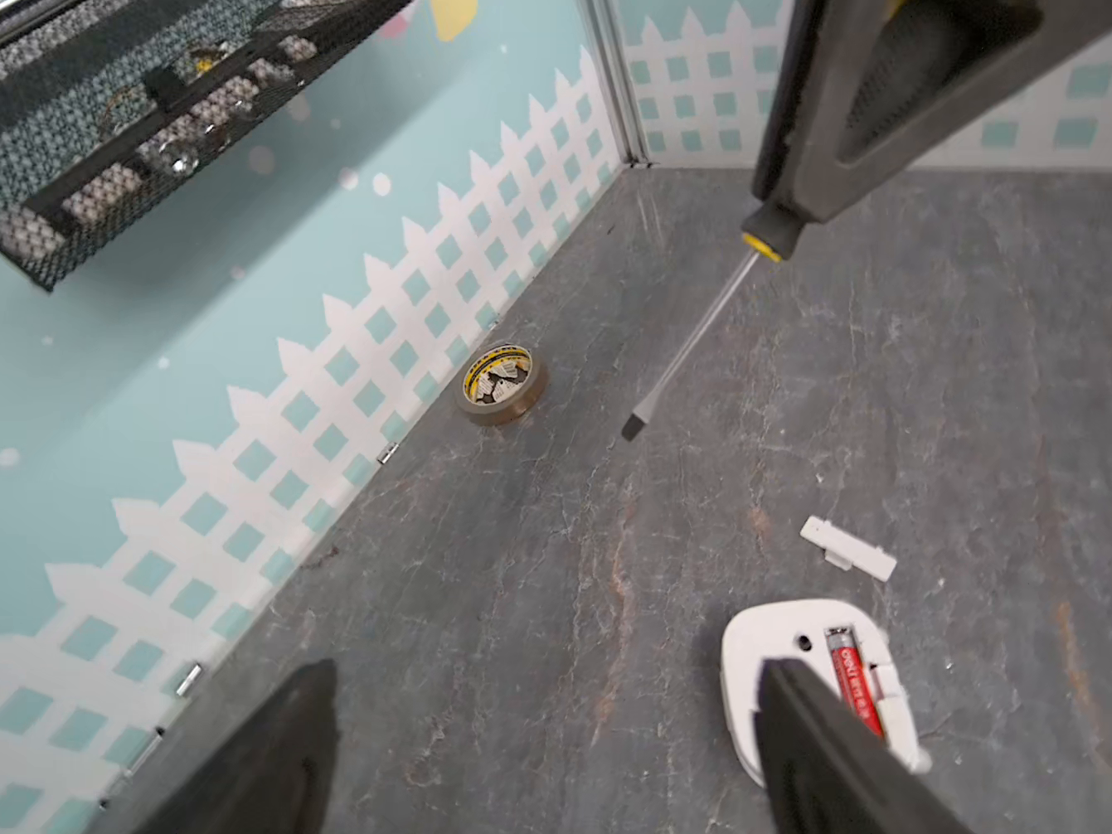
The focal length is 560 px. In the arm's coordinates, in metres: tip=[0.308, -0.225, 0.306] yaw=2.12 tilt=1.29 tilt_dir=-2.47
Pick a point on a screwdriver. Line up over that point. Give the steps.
Screwdriver: pixel (776, 233)
Where the gripper would land: below the picture
Offset right in the picture ≈ 0.073 m
Offset up in the picture ≈ 0.122 m
Picture right, in the arm's axes = (cos(yaw), sin(yaw)) = (cos(2.12), sin(2.12)) = (-0.522, 0.853)
Picture up, in the arm's axes = (-sin(yaw), cos(yaw)) = (-0.853, -0.522)
Move = offset right · picture right + offset up · picture up = 0.073 · (-0.522, 0.853) + 0.122 · (-0.853, -0.522) = (-0.142, -0.001) m
Goal = tip + move = (0.308, -0.225) + (-0.142, -0.001) = (0.166, -0.226) m
Length of the move = √((-0.142)² + (-0.001)²) = 0.142 m
Lined up already (within 0.02 m)? 0.142 ≥ 0.02, so no
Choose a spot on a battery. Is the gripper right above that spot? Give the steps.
Battery: pixel (842, 640)
Where the gripper would land: below the picture
Offset right in the picture ≈ 0.078 m
Offset up in the picture ≈ 0.097 m
Picture right, in the arm's axes = (cos(yaw), sin(yaw)) = (cos(2.12), sin(2.12)) = (-0.522, 0.853)
Picture up, in the arm's axes = (-sin(yaw), cos(yaw)) = (-0.853, -0.522)
Move = offset right · picture right + offset up · picture up = 0.078 · (-0.522, 0.853) + 0.097 · (-0.853, -0.522) = (-0.123, 0.016) m
Goal = tip + move = (0.308, -0.225) + (-0.123, 0.016) = (0.185, -0.209) m
Length of the move = √((-0.123)² + 0.016²) = 0.124 m
Lined up (within 0.02 m)? 0.124 ≥ 0.02, so no
